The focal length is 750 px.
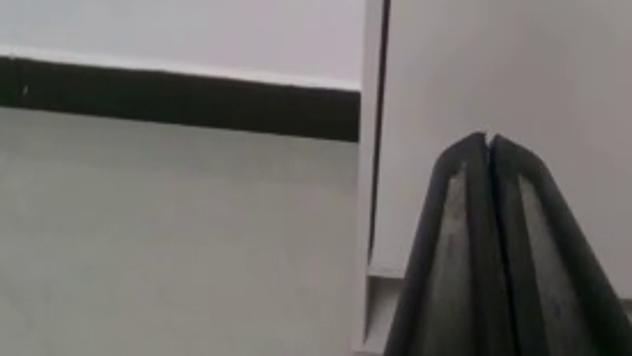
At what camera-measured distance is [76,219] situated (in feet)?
2.630

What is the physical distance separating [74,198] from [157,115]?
0.126 meters

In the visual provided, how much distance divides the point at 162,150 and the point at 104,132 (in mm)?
70

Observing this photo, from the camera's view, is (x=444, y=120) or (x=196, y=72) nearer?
(x=444, y=120)

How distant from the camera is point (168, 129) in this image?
2.832ft

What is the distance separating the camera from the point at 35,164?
33.26 inches

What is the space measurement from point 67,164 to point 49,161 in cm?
2.0

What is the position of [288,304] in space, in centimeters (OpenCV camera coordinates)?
(-2.6, 12.3, 73.8)

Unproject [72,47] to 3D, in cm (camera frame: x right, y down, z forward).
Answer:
(-25.2, -13.7, 82.8)

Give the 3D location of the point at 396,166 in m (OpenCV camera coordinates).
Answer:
(0.053, -0.008, 0.497)

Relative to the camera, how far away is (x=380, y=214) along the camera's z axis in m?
0.534

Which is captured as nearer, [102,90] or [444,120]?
[444,120]

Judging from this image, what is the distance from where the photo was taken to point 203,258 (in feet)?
2.525

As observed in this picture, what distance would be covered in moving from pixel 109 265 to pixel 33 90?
0.227 meters

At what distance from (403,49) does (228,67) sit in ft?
1.369

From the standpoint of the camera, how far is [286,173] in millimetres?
827

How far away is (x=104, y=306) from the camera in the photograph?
2.437 ft

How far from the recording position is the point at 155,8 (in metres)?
0.777

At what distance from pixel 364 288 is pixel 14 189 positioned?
41.8 cm

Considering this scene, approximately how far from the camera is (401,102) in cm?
45.4
